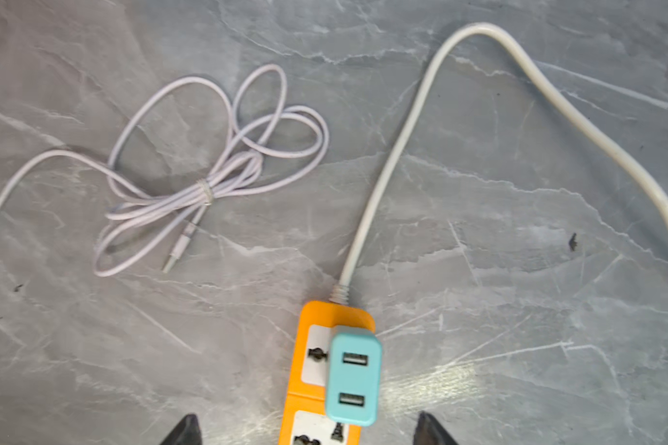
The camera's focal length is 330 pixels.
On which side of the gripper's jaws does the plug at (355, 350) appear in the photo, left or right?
right
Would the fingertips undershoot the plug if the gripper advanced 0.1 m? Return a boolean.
false
